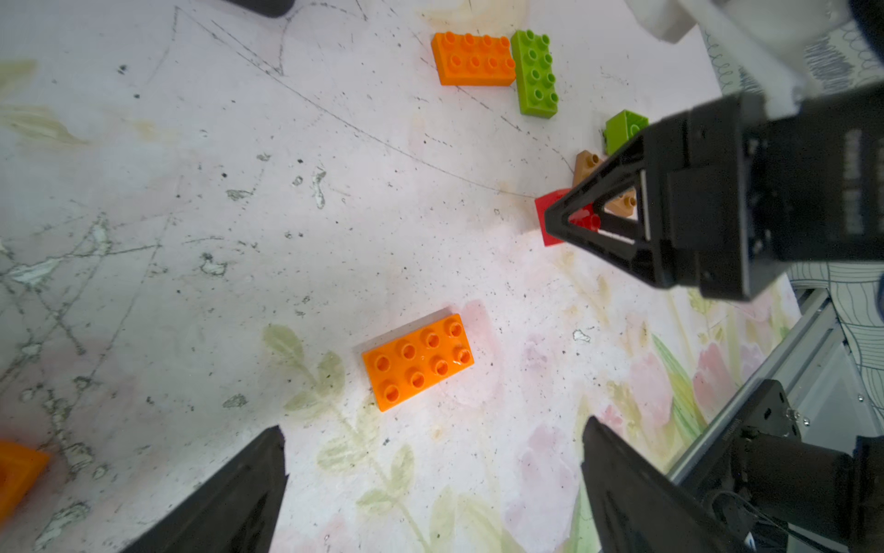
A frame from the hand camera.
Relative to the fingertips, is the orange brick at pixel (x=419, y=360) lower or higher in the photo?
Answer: Higher
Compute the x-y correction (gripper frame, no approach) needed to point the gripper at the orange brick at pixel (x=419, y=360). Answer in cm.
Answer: 1.0 cm left and 3.8 cm down
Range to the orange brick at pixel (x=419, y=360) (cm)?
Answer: Approx. 18.1 cm
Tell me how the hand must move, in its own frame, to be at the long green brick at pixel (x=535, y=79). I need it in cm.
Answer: 7.9 cm right, 10.3 cm up and 21.9 cm forward
